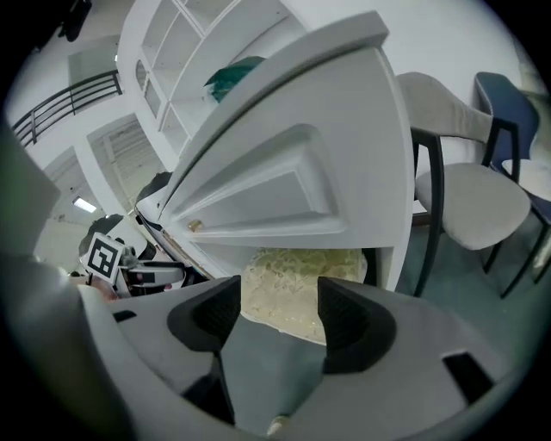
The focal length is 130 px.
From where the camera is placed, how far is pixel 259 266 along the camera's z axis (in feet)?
1.330

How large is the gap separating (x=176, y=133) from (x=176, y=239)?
2.553ft

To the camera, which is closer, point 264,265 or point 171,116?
point 264,265

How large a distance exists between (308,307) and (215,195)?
0.911 feet

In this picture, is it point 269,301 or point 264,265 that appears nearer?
point 269,301

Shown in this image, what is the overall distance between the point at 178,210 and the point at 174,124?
0.912 m

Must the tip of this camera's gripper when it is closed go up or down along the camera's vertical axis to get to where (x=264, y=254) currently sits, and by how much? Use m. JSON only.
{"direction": "down", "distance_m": 0.078}

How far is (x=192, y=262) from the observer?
81.8 cm

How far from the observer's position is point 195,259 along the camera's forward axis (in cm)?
73.1

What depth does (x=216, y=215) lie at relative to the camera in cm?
19.8

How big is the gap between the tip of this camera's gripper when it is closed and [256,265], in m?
0.333

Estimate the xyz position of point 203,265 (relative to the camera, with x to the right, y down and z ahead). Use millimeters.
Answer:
(-454, 302, 717)

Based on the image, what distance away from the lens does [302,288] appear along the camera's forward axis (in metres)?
0.280

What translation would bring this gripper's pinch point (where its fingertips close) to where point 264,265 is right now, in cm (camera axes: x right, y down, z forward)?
(-3.1, 10.1, 29.1)

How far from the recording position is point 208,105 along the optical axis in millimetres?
660

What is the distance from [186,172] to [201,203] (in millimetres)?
53

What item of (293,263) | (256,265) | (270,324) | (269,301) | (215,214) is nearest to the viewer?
(215,214)

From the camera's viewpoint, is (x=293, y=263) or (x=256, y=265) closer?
(x=293, y=263)

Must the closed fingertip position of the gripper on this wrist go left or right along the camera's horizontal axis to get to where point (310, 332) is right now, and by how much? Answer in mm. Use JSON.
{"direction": "right", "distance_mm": 75}

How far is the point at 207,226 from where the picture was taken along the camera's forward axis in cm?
24.8

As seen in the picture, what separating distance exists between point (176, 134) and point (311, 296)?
1232 mm

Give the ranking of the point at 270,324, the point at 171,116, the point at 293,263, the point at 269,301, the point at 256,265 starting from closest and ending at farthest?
the point at 270,324, the point at 269,301, the point at 293,263, the point at 256,265, the point at 171,116

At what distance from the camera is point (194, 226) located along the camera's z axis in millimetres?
238

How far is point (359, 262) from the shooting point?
28.1 cm

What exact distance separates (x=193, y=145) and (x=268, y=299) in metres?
0.345

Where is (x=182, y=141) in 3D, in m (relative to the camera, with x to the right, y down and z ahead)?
(-0.710, -0.566, 0.766)

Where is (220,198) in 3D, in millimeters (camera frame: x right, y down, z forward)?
(-69, -23, 151)
